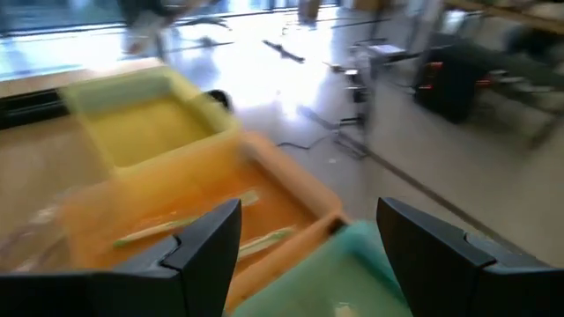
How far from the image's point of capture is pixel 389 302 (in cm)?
31.4

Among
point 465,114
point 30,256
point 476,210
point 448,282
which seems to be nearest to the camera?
point 448,282

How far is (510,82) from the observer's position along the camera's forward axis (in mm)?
2445

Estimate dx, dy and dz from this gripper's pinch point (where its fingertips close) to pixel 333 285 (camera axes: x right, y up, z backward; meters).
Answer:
(0.041, -0.127, -0.214)

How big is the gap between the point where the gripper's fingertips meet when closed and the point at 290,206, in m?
0.299

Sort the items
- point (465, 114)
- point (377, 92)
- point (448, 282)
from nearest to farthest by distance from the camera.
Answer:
point (448, 282), point (465, 114), point (377, 92)

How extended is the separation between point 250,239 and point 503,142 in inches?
107.24

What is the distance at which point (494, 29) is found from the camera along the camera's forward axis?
8.596 ft

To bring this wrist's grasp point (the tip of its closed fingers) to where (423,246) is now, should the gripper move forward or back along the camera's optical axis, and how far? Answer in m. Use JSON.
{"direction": "back", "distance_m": 0.033}

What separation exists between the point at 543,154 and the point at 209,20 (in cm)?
352.6

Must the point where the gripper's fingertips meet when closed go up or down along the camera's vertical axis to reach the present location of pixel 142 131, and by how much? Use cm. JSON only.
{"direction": "up", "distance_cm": 6.4}

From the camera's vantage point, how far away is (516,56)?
242.5cm

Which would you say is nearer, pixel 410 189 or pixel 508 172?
pixel 410 189

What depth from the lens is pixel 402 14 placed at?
13.009 ft

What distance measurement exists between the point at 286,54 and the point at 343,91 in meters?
0.934

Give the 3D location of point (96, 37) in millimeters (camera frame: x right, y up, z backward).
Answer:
(-1877, 1180, -2765)

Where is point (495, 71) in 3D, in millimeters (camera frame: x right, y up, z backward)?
(1672, 693, -2275)

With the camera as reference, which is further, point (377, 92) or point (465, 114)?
point (377, 92)

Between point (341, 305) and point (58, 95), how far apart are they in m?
0.597

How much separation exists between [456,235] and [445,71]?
9.283 feet

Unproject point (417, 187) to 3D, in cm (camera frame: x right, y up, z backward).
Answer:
(80.3, -18.8, -176.7)

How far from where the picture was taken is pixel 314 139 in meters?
2.009

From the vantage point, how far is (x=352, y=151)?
196.7 centimetres

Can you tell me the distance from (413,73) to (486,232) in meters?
2.240

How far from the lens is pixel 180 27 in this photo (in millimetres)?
3307

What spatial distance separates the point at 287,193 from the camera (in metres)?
0.415

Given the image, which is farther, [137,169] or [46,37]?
[46,37]
